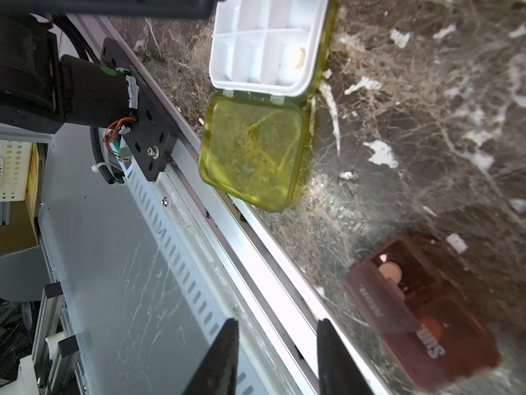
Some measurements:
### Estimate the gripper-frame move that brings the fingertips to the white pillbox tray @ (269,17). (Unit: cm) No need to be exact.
left by 1 cm, up by 11 cm, forward by 12 cm

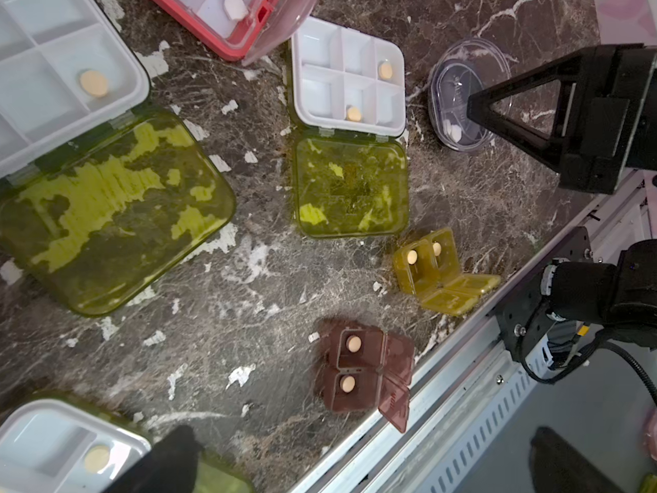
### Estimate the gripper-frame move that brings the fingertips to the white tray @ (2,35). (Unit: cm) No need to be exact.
left by 15 cm, up by 10 cm, forward by 11 cm

